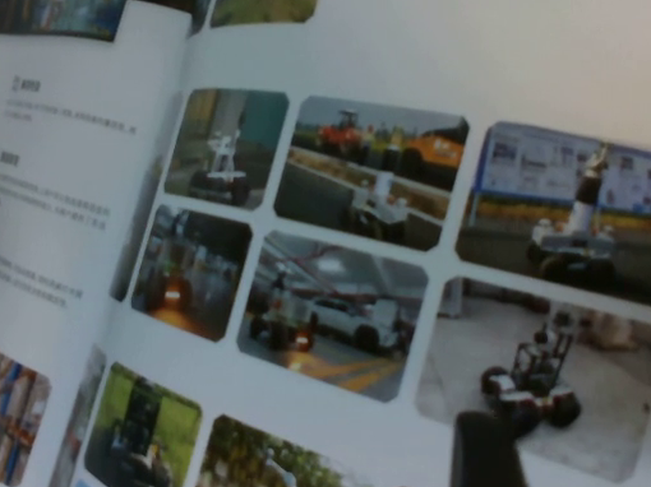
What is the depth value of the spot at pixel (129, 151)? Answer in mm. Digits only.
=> 251
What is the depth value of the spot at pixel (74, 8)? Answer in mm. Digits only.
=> 273
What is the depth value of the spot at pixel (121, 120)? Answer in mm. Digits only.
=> 255
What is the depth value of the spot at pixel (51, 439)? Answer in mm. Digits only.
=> 244
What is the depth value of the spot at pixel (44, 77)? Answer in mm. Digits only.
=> 276
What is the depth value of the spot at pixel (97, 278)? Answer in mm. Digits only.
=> 247
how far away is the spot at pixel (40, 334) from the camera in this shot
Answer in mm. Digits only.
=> 256
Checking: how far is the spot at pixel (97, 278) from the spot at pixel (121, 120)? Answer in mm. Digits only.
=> 53
